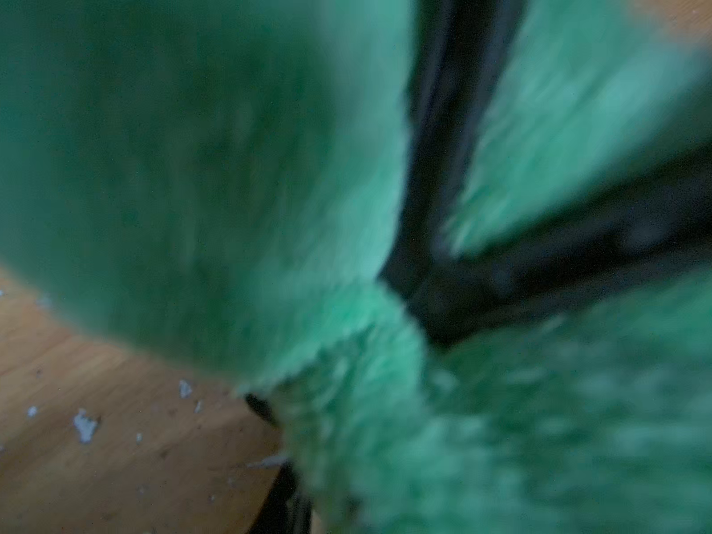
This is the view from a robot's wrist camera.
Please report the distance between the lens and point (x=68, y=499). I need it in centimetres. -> 8.1 centimetres
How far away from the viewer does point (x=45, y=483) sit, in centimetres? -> 8.1 centimetres
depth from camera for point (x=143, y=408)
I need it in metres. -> 0.089 metres
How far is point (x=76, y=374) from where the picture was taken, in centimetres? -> 8.7 centimetres
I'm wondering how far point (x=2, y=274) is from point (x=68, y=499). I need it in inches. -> 2.6 inches
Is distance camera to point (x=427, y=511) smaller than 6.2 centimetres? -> yes
